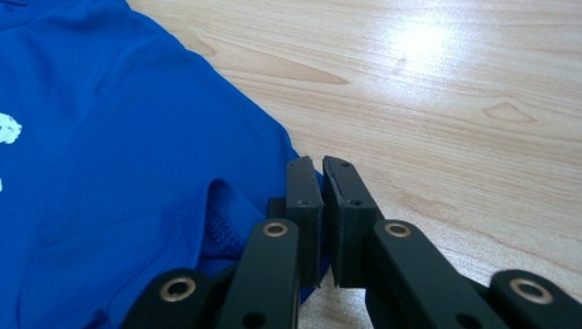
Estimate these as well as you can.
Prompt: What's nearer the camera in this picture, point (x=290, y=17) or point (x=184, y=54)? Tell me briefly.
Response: Point (x=184, y=54), by the look of it.

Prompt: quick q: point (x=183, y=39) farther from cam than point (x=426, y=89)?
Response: Yes

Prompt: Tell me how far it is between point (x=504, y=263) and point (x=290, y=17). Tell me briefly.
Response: I'd say 0.16 m.

